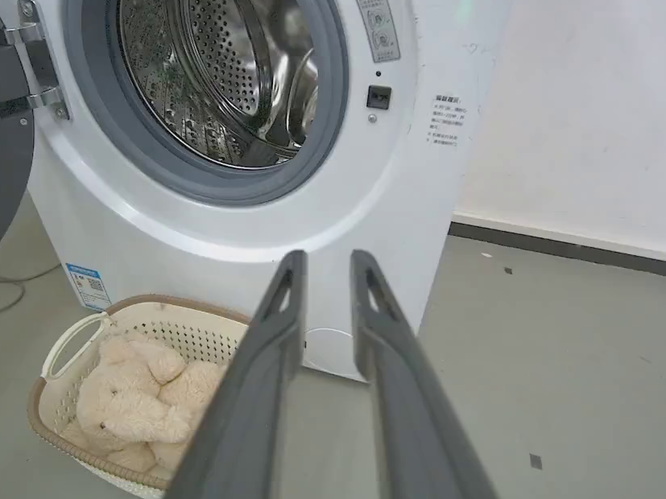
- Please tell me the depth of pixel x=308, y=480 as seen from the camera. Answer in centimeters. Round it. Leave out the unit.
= 57
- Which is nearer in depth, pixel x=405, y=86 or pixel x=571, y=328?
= pixel x=405, y=86
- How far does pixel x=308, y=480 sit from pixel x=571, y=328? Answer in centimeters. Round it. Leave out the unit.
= 62
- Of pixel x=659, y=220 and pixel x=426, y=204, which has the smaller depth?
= pixel x=426, y=204
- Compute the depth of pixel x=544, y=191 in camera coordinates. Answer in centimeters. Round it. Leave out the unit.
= 93
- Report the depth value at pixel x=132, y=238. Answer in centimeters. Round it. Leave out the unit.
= 59
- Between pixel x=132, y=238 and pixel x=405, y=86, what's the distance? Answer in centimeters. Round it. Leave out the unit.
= 45
